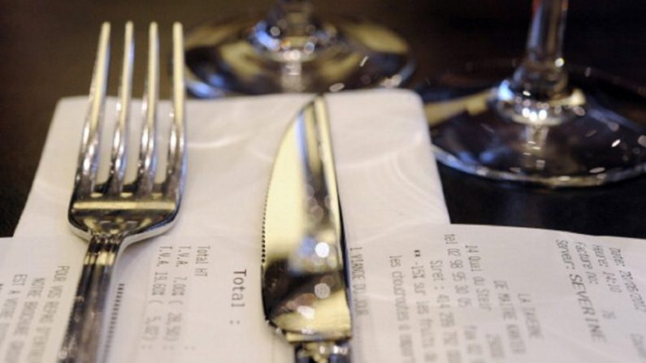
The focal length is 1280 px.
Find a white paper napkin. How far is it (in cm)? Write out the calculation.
Pixel: (249, 158)
Opposite edges: (37, 171), (431, 155)
Apparent size = sqrt((431 - 37)^2 + (171 - 155)^2) = 394 px
Real size ≈ 10.1 cm
Depth = focal length * real size / apparent size = 1280 * 10.1 / 394 = 32.8 cm
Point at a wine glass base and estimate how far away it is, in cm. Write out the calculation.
Pixel: (310, 73)
Opposite edges: (187, 62), (413, 58)
Apparent size = sqrt((413 - 187)^2 + (62 - 58)^2) = 226 px
Real size ≈ 7.1 cm
Depth = focal length * real size / apparent size = 1280 * 7.1 / 226 = 40.2 cm
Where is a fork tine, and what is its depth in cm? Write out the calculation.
Pixel: (93, 119)
Opposite edges: (82, 196), (106, 22)
Apparent size = sqrt((106 - 82)^2 + (196 - 22)^2) = 176 px
Real size ≈ 4.5 cm
Depth = focal length * real size / apparent size = 1280 * 4.5 / 176 = 32.7 cm
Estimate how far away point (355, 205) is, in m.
0.312
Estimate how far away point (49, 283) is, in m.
0.284
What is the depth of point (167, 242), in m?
0.297
